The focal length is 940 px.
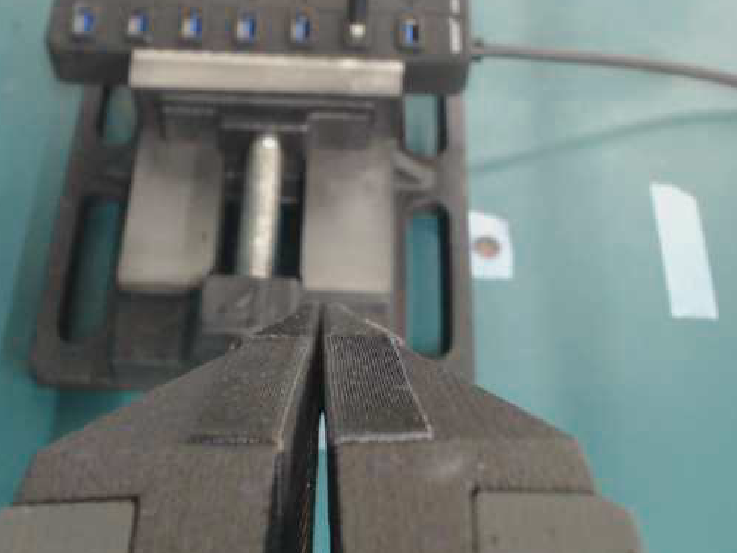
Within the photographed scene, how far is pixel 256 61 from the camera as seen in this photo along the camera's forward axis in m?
0.34

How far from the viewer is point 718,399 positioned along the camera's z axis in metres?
0.35

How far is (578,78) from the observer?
0.42 m

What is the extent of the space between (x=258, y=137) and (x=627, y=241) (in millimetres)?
153

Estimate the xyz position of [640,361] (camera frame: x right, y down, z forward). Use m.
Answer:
(0.102, 0.032, 0.353)

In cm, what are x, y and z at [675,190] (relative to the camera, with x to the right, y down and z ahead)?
(12.8, -3.6, 39.3)

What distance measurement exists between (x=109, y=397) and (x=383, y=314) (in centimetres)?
10.3

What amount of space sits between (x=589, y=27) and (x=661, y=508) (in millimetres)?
225

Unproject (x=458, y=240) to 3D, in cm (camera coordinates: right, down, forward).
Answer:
(3.5, -1.4, 36.4)

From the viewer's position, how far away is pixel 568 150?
40.0 cm

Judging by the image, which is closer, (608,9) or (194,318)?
(194,318)

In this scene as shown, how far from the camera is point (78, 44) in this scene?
0.34 meters

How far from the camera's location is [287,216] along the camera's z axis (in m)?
0.37

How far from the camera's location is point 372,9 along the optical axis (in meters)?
0.35

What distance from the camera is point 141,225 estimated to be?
33.6 cm

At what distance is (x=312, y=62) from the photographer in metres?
0.34

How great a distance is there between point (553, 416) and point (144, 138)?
186 mm

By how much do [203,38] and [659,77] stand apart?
8.16 inches

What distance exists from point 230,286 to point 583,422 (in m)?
0.14
